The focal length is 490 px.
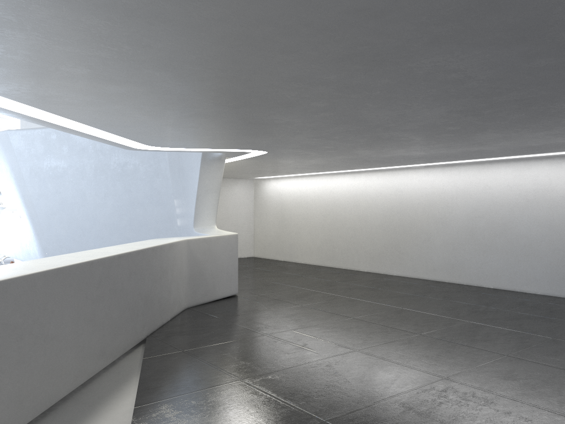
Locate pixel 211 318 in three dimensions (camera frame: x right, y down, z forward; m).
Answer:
(-1.56, 2.33, 10.69)

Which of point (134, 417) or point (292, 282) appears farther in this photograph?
point (292, 282)

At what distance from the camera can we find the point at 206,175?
46.9 ft

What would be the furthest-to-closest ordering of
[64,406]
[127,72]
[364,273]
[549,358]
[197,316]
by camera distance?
[364,273]
[197,316]
[549,358]
[64,406]
[127,72]

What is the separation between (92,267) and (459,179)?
1224 centimetres

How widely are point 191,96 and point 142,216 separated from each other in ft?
41.1

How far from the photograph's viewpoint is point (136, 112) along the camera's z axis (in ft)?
23.1

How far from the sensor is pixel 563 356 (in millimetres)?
8017

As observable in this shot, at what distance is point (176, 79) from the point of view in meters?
5.39

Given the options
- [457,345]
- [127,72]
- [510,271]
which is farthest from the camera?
[510,271]

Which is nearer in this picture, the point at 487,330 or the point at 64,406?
the point at 64,406

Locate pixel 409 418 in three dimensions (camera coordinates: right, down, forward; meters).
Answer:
(1.46, 2.38, 5.64)

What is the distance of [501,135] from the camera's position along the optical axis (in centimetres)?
983

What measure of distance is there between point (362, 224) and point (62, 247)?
475 inches

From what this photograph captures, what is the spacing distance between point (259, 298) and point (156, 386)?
6.60 meters

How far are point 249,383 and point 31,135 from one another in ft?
59.0

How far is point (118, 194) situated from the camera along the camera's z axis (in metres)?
18.5

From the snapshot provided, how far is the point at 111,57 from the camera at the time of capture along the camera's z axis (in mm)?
4568

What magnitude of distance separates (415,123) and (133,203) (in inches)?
489

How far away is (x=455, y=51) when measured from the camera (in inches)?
186

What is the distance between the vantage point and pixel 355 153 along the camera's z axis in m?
13.0

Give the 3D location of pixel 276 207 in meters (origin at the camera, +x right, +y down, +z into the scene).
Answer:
(-0.27, -0.19, 22.94)

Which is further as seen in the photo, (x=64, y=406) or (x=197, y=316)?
(x=197, y=316)
